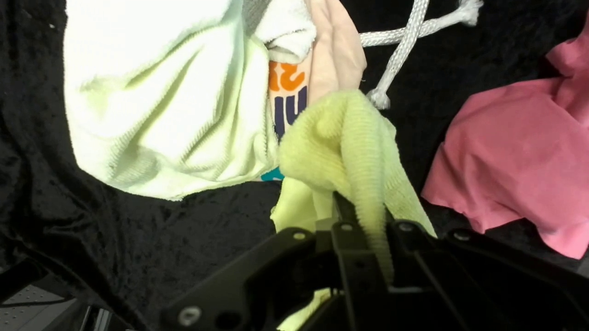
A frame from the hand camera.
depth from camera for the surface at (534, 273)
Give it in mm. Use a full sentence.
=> The distance from the camera to the surface at (534, 273) is 100 mm.
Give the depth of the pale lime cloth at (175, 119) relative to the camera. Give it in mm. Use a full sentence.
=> The camera is separated from the pale lime cloth at (175, 119) by 252 mm.
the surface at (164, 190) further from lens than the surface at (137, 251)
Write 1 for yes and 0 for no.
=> 0
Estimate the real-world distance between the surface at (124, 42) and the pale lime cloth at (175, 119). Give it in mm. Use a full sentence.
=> Measured point to point, the surface at (124, 42) and the pale lime cloth at (175, 119) are 61 mm apart.
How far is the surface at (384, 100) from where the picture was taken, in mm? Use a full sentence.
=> From the lens, the surface at (384, 100) is about 337 mm away.
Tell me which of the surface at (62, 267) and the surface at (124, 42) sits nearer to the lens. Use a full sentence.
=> Depth-wise, of the surface at (62, 267) and the surface at (124, 42), the nearer is the surface at (124, 42).
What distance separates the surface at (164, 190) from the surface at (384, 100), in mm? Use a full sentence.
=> Going straight from the surface at (164, 190) to the surface at (384, 100) covers 240 mm.
